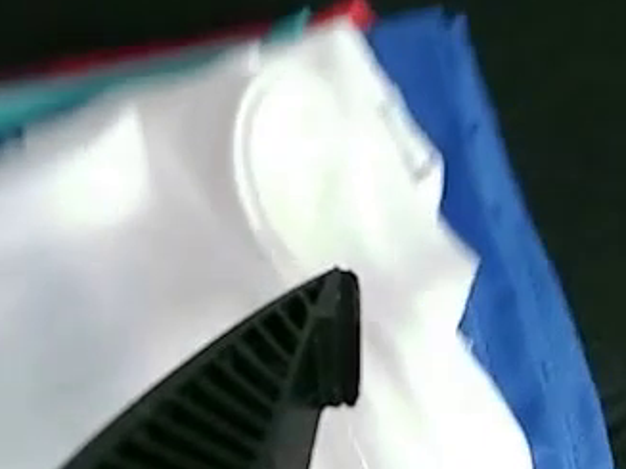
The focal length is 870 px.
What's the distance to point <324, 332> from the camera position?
That's 12 cm.
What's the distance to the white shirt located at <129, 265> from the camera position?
That's 19 cm.
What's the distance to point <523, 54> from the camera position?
That's 26 cm.
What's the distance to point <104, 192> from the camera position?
That's 19 cm.
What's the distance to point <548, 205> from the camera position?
That's 26 cm.
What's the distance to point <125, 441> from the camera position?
That's 10 cm.
